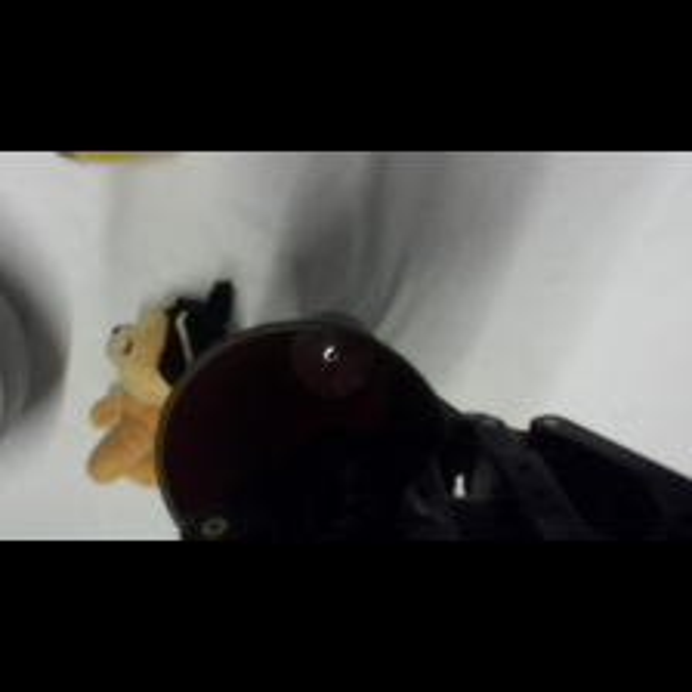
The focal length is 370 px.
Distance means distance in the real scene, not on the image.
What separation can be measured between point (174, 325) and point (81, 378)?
116mm

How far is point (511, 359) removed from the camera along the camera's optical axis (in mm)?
300

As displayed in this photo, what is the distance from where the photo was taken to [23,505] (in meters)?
0.294

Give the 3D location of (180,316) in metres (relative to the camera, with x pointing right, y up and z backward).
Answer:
(-0.088, 0.018, -0.198)

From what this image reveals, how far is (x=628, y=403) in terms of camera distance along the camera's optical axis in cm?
32.5

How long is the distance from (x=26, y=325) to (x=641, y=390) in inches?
18.87

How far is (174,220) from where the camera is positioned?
0.243 metres

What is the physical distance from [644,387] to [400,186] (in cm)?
27.2

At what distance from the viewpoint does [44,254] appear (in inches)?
9.49

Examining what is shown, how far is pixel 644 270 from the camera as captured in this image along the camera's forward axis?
28.9 centimetres

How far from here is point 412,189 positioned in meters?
0.252

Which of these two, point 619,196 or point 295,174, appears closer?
point 295,174

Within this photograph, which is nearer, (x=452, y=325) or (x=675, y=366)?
(x=452, y=325)

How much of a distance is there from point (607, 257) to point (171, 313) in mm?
309

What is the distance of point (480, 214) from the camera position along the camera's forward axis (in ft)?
0.860

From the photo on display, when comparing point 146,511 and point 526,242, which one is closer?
point 526,242

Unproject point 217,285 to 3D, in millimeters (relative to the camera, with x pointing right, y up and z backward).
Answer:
(-86, 43, -248)
